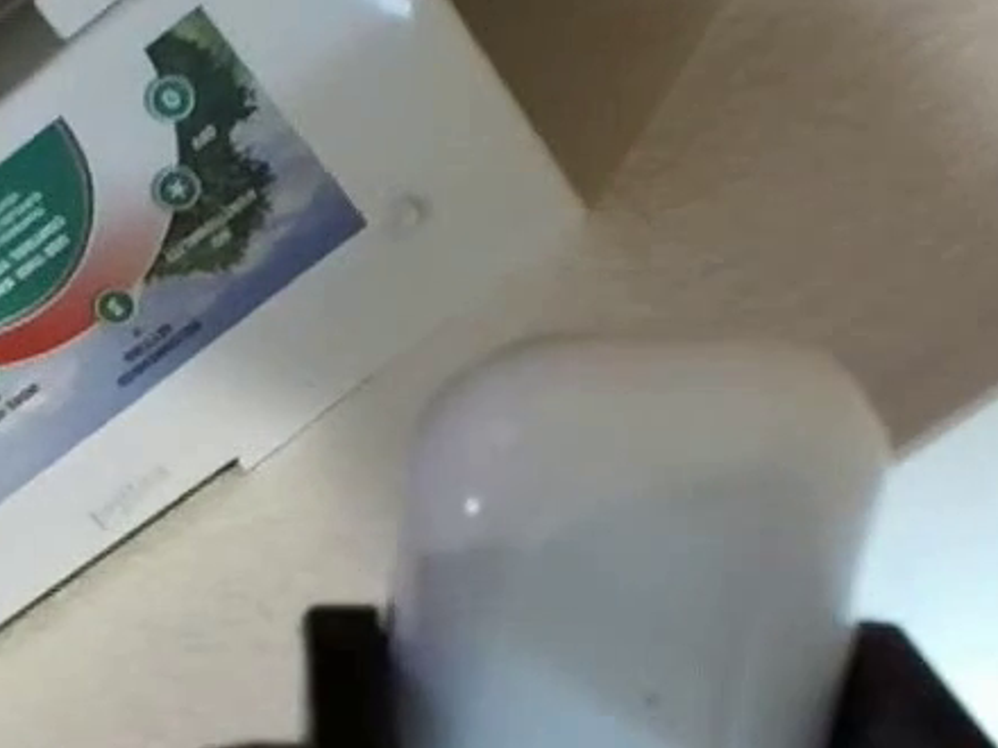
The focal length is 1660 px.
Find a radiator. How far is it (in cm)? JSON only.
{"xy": [141, 313], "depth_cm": 46.2}
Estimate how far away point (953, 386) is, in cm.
32.9
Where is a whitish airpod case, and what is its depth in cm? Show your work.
Position in the image: (633, 608)
Endpoints: (393, 588), (849, 653)
Size in pixels = √((849 - 393)² + (653 - 588)²) = 461 px
Actual size ≈ 4.3 cm
Depth = focal length · actual size / size in pixels = 1660 · 4.3 / 461 = 15.5 cm
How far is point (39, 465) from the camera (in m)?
0.480
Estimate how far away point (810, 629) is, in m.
0.152
